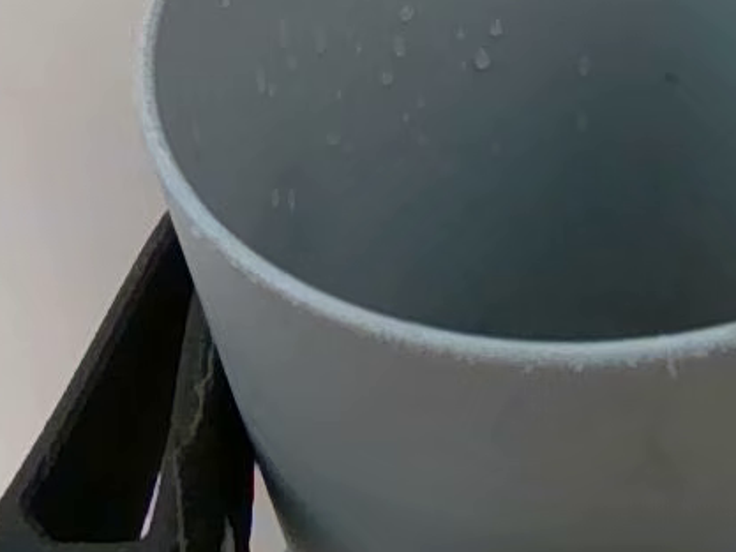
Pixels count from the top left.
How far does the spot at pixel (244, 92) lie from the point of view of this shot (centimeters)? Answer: about 10.7 cm
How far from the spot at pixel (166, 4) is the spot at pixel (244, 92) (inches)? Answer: about 0.7 in
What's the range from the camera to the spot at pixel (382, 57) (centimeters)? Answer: about 12.0 cm
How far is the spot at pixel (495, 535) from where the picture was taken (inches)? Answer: about 3.0 in
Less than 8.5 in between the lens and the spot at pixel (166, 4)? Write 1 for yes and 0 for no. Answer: 1
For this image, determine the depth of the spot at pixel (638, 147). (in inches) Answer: about 5.1 in
